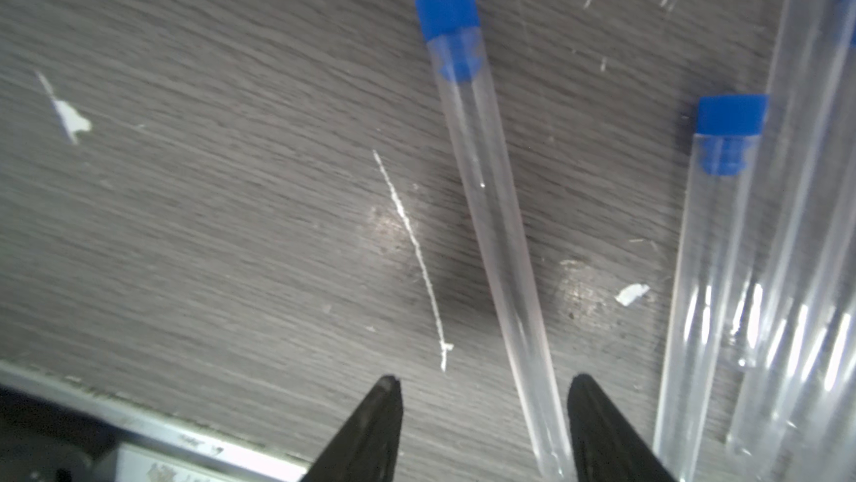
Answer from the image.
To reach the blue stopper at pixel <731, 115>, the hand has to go right.
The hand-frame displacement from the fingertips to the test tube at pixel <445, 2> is 1 cm to the left, 9 cm up and 3 cm forward.
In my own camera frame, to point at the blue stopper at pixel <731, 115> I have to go up.
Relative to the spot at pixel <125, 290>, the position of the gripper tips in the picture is lower.
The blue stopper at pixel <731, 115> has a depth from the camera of 9 cm.
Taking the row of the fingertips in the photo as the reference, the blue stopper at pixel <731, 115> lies above it.
